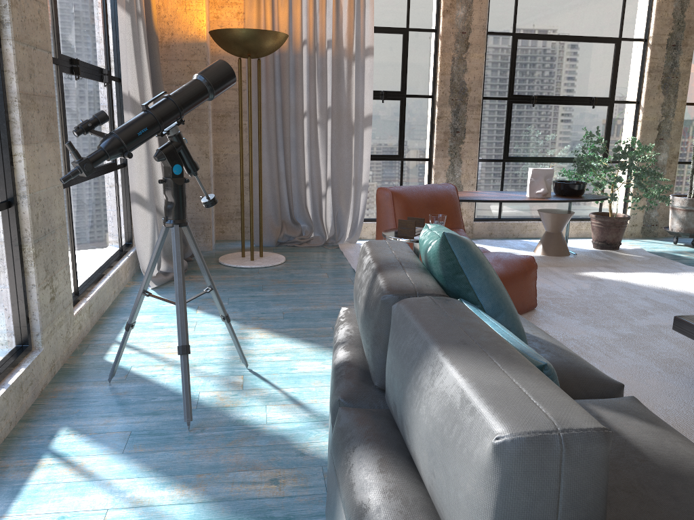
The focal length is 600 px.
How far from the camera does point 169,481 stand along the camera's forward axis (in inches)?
77.6

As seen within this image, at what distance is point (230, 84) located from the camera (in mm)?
2486

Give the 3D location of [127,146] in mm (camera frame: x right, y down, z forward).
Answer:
(-801, -415, 2197)

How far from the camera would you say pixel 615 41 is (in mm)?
6169

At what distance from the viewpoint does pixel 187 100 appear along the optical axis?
235 centimetres

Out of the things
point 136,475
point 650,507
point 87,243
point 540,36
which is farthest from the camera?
point 540,36

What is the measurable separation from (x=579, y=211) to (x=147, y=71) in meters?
4.67

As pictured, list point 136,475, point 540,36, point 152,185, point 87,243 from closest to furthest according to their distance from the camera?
1. point 136,475
2. point 87,243
3. point 152,185
4. point 540,36

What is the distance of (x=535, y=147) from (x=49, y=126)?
4.92 metres

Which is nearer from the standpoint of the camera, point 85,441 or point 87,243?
point 85,441

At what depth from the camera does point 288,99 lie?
18.2 feet

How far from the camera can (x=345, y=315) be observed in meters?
2.56

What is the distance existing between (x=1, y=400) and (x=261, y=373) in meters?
1.07

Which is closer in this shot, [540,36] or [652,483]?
[652,483]

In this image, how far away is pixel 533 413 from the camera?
1.01m

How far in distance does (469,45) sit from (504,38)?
1.36 ft

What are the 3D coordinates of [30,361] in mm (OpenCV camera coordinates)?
(-1310, 420, 2491)

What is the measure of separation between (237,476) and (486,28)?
5.18 m

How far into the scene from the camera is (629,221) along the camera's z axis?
656cm

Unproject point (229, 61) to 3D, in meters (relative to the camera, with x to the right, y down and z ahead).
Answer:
(-1.10, -1.86, 5.61)

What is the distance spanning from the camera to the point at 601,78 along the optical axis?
624 centimetres

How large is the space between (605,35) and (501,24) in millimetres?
1123

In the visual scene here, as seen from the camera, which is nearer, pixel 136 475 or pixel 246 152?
pixel 136 475
